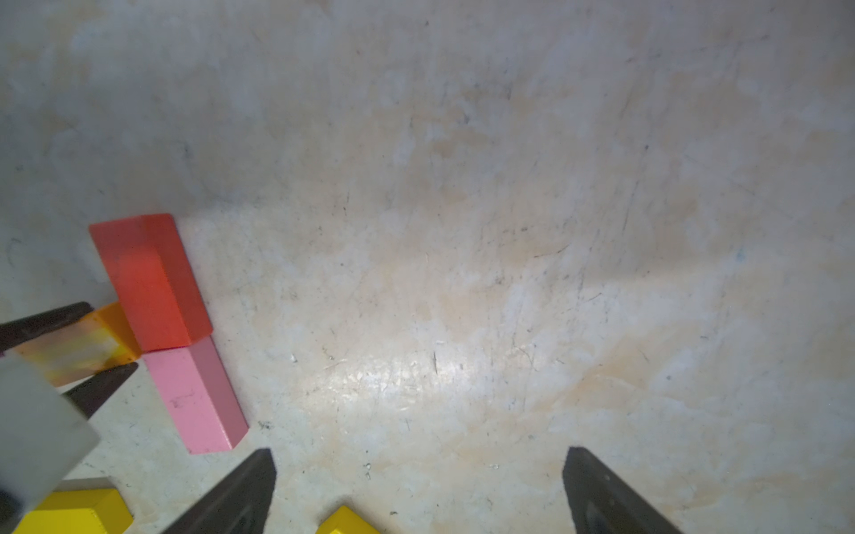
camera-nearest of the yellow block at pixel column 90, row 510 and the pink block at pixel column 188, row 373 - The pink block.
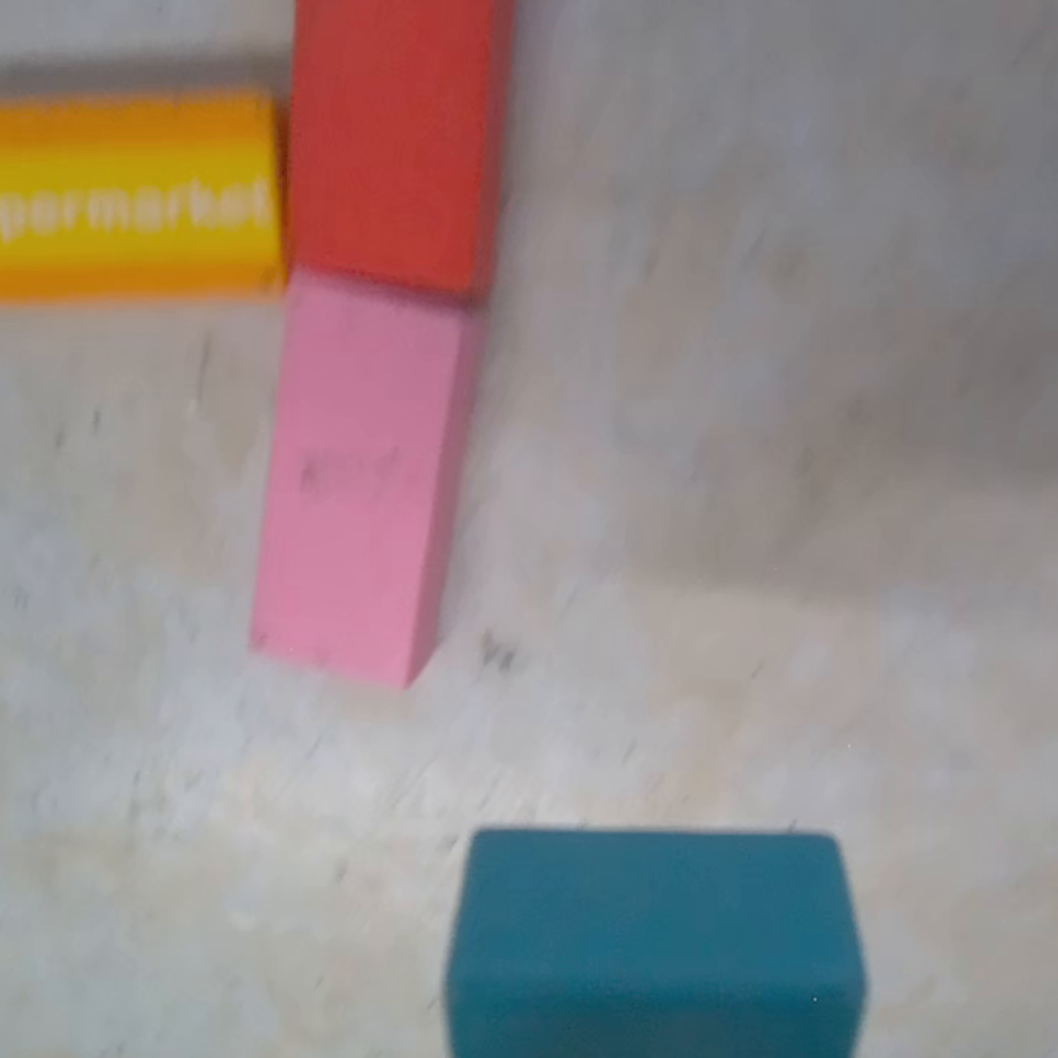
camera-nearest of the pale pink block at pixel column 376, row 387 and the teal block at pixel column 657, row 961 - The teal block.
